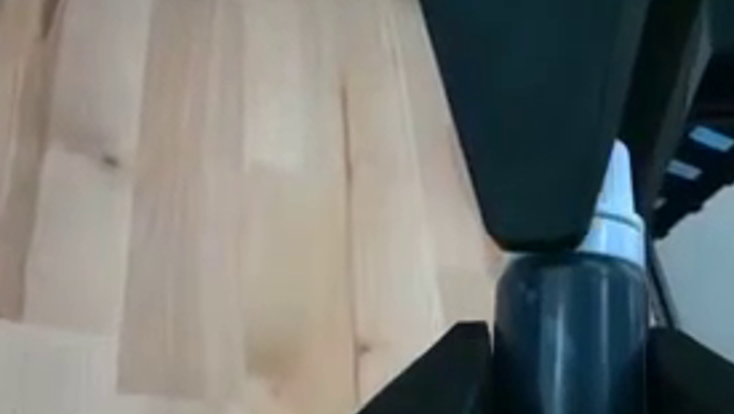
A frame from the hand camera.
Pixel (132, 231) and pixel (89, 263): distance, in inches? 0.9 inches
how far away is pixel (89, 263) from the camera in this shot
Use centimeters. 31.5 centimeters
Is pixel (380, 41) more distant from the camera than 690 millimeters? no
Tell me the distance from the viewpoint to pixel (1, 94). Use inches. 13.3 inches
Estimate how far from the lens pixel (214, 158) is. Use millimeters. 369 millimeters
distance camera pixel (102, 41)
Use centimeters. 37.8 centimeters
